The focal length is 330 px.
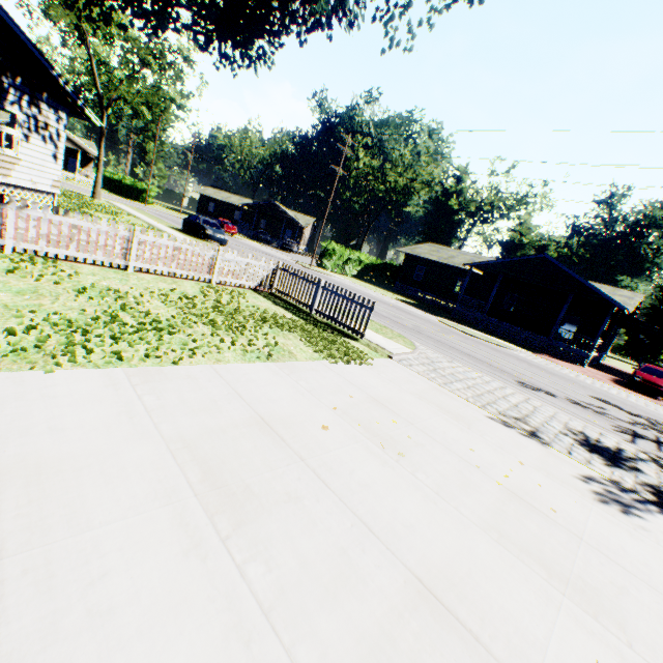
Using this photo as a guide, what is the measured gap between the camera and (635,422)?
37.1ft

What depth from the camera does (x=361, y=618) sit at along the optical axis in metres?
2.35

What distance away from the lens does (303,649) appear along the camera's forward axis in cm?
207

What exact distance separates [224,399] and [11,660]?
2997mm

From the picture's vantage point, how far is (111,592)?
204 centimetres

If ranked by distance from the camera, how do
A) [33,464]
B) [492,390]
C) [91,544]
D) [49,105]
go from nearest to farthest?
[91,544] → [33,464] → [492,390] → [49,105]

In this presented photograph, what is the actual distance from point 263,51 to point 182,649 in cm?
1263

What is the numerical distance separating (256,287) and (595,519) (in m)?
11.2

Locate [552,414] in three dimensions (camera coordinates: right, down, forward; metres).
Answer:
(5.82, 2.20, 8.73)

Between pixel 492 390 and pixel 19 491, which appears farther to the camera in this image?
pixel 492 390

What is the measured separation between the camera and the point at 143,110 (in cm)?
2934

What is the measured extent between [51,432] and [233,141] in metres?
82.4

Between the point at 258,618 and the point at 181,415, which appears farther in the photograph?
the point at 181,415

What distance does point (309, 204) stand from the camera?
6775 centimetres

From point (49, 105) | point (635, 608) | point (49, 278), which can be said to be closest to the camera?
point (635, 608)

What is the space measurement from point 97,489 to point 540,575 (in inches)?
163

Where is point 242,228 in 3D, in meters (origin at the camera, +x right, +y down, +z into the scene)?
(-15.01, -17.47, 56.19)

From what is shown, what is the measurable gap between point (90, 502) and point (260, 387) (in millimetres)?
2796

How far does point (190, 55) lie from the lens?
30.4 meters

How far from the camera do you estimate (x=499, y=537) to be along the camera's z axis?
3.62 m

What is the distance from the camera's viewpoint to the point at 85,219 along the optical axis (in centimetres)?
841

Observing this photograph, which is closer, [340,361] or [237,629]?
[237,629]

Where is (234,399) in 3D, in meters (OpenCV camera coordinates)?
(-1.36, 0.95, 4.64)
